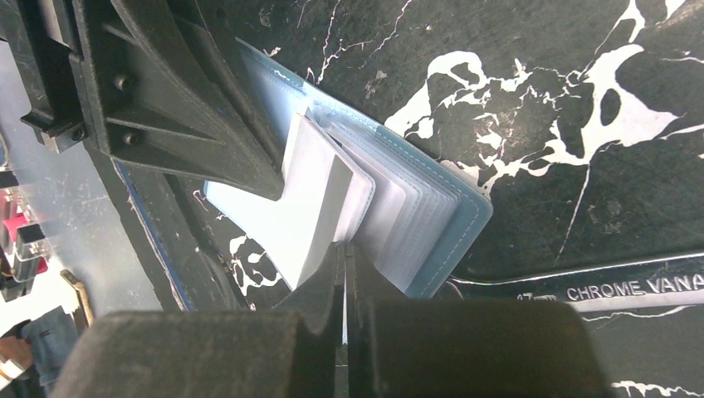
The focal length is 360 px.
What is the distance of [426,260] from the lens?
147 mm

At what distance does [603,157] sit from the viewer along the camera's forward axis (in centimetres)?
10.9

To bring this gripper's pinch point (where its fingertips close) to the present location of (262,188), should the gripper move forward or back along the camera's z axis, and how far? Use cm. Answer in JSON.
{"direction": "forward", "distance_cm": 2.3}

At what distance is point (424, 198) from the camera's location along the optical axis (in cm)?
12.9

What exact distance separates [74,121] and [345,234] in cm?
12.7

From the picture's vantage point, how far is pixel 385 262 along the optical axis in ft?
0.47

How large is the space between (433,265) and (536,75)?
0.258 ft

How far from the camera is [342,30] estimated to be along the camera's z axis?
0.15 meters

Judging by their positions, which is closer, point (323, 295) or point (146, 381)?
point (146, 381)

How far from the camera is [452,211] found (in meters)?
0.13

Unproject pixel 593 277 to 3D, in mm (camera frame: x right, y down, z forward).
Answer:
(80, 25, 119)

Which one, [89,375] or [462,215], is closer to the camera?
[89,375]

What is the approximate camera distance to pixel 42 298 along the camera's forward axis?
2.843ft

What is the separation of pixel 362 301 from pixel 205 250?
0.24 meters

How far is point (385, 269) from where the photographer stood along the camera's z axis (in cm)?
14.4

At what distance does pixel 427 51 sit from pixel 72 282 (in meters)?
0.63

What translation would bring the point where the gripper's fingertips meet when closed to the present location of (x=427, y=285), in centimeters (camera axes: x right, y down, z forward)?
(3.4, 1.6, 0.3)

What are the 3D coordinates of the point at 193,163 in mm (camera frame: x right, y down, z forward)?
(-78, -19, 175)

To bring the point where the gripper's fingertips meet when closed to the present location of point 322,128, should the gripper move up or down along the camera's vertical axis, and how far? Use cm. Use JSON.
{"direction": "up", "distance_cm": 5.1}

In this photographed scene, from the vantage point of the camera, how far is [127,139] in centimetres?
16.2

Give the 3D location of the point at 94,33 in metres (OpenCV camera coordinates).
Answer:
(-0.090, -0.059, 0.124)

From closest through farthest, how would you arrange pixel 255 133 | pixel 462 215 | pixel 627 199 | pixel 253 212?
pixel 627 199
pixel 462 215
pixel 255 133
pixel 253 212

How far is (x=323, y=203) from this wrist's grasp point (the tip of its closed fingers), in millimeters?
22

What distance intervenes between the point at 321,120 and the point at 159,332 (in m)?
0.14

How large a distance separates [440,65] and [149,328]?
127mm

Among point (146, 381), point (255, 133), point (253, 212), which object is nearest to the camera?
point (146, 381)
